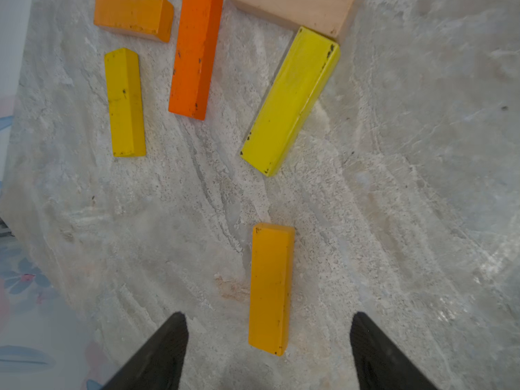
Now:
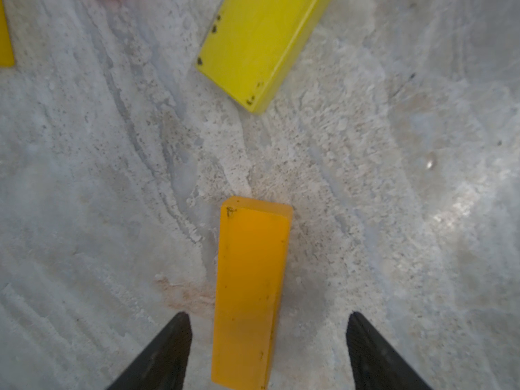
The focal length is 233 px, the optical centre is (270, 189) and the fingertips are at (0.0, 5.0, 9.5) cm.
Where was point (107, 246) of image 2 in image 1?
[186, 257]
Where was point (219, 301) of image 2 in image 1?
[252, 291]
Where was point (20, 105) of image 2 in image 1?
[146, 175]
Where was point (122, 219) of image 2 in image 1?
[196, 238]
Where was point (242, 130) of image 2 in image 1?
[264, 184]
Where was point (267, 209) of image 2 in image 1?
[280, 229]
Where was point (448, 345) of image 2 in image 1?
[402, 320]
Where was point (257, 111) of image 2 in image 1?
[271, 175]
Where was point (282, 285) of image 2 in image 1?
[291, 279]
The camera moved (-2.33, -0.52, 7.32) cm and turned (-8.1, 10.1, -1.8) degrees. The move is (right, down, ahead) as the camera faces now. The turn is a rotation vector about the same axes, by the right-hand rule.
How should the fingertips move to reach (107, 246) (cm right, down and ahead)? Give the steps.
Same point in image 1: (186, 257)
Lens distortion: small
Corrected for the turn = (186, 257) rotated by (8.1, -10.1, 1.8) degrees = (138, 223)
Shift in x = 138 - 107 = 31 px
Pixels from centre = 138 - 270 = -132 px
Depth = (focal length · move right - pixels from centre · move ahead) / shift = (233 · (-2.33) - (-132) · 7.32) / 31 = (-542.89 - (-966.24)) / 31 = 423.35 / 31 = 13.7 cm
Right of the camera ≈ -9.6 cm
Down from the camera ≈ 3.1 cm
From the fingertips = (right, down, depth) - fingertips = (-9.6, 3.1, 13.7) - (0.0, 5.0, 9.5) = (-9.6, -1.9, 4.2) cm
Between the fingers? no
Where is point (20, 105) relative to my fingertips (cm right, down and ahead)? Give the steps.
Same point in image 1: (146, 175)
Lens distortion: small
Corrected for the turn = (146, 175) rotated by (8.1, -10.1, 1.8) degrees = (85, 132)
Shift in x = 85 - 20 = 65 px
Pixels from centre = 85 - 270 = -185 px
Depth = (focal length · move right - pixels from centre · move ahead) / shift = (233 · (-2.33) - (-185) · 7.32) / 65 = (-542.89 - (-1354.2)) / 65 = 811.31 / 65 = 12.5 cm
Right of the camera ≈ -13.5 cm
Down from the camera ≈ -4.2 cm
From the fingertips = (right, down, depth) - fingertips = (-13.5, -4.2, 12.5) - (0.0, 5.0, 9.5) = (-13.5, -9.2, 3.0) cm
Between the fingers? no
